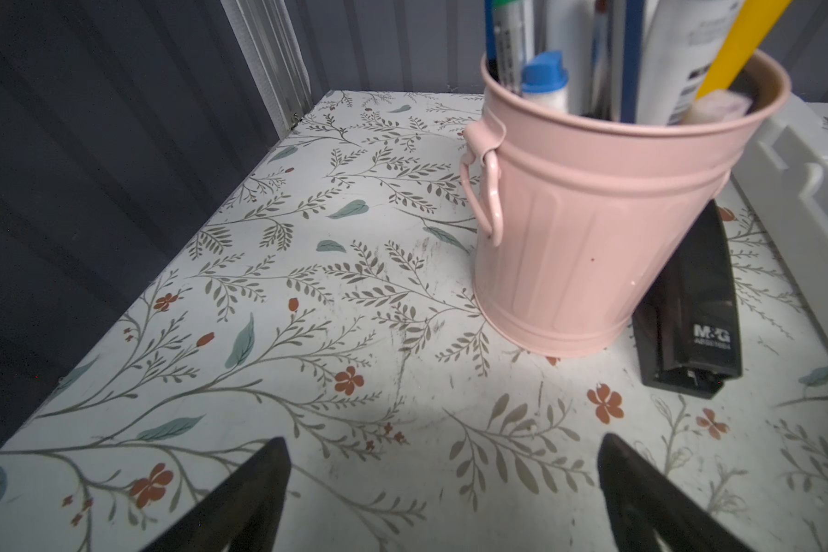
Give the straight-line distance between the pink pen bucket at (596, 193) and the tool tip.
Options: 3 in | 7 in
3 in
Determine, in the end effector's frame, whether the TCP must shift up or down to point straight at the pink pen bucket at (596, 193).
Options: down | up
up
